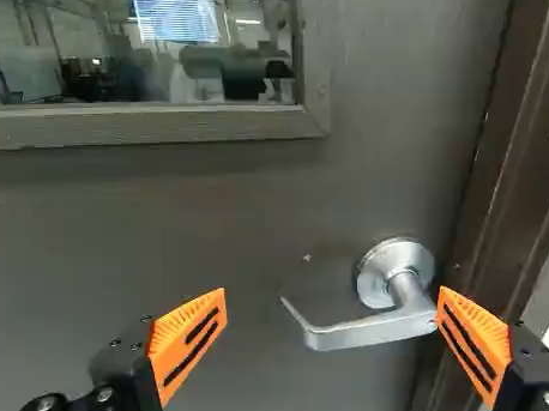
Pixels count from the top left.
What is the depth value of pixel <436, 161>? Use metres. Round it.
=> Close to 0.23 m.
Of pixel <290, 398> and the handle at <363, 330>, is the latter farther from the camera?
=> No.
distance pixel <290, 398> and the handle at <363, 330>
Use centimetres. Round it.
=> ~19 cm
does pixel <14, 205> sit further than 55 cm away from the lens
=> No.
